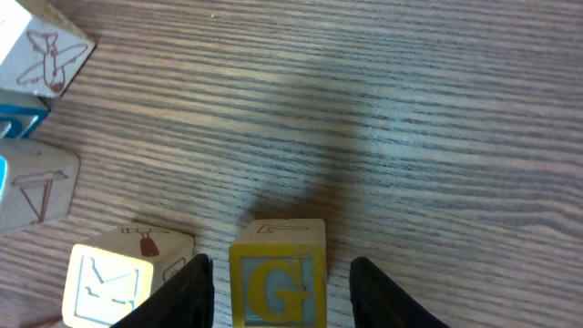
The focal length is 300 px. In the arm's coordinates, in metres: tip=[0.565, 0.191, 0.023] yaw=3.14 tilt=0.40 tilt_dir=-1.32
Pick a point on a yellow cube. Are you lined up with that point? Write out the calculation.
Yellow cube: at (278, 250)
Spot straight below the gripper: (288, 271)
Error right in the image ≈ -0.002 m
Error up in the image ≈ 0.010 m
Image right, in the arm's axes = (cos(yaw), sin(yaw)) = (cos(3.14), sin(3.14)) = (-1.000, 0.002)
Image up, in the arm's axes = (-sin(yaw), cos(yaw)) = (-0.002, -1.000)
Move = error right · image right + error up · image up = -0.002 · (-1.000, 0.002) + 0.010 · (-0.002, -1.000) = (0.002, -0.010) m
New position = tip + move = (0.565, 0.191) + (0.002, -0.010) = (0.567, 0.181) m
Distance to move = √(0.002² + (-0.010)²) = 0.010 m
Lined up (within 0.02 m)? 0.010 < 0.02, so yes
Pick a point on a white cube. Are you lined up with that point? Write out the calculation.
White cube: at (46, 46)
Spot straight below the gripper: (288, 271)
Error right in the image ≈ -0.093 m
Error up in the image ≈ 0.077 m
Image right, in the arm's axes = (cos(yaw), sin(yaw)) = (cos(3.14), sin(3.14)) = (-1.000, 0.002)
Image up, in the arm's axes = (-sin(yaw), cos(yaw)) = (-0.002, -1.000)
Move = error right · image right + error up · image up = -0.093 · (-1.000, 0.002) + 0.077 · (-0.002, -1.000) = (0.093, -0.077) m
New position = tip + move = (0.565, 0.191) + (0.093, -0.077) = (0.658, 0.114) m
Distance to move = √(0.093² + (-0.077)²) = 0.121 m
Lined up (within 0.02 m)? 0.121 ≥ 0.02, so no
